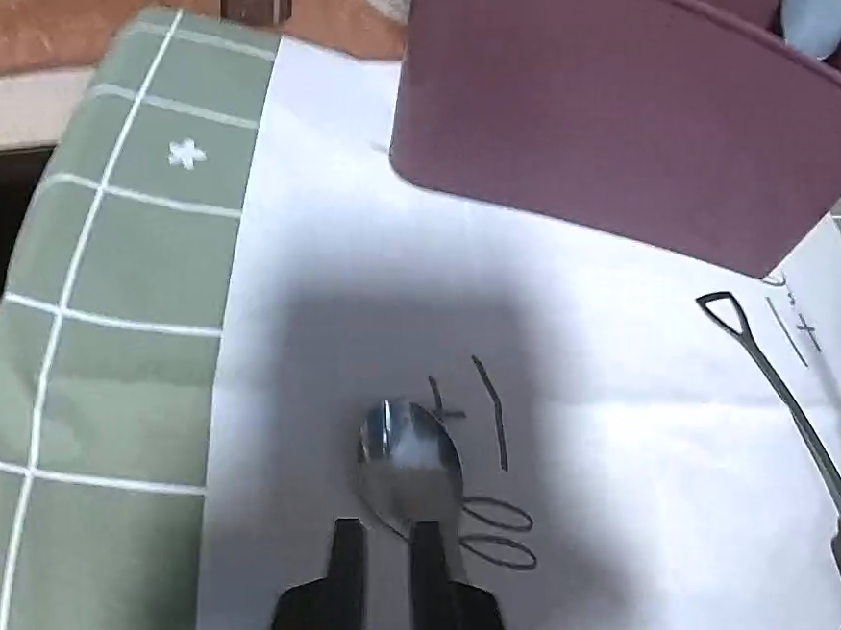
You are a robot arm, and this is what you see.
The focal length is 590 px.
[request] Estimate the camera's range to the steel spoon.
[reply] 15.5cm, roughly.
[request] Find the true width of the steel spoon.
[reply] It's about 2.9cm across.
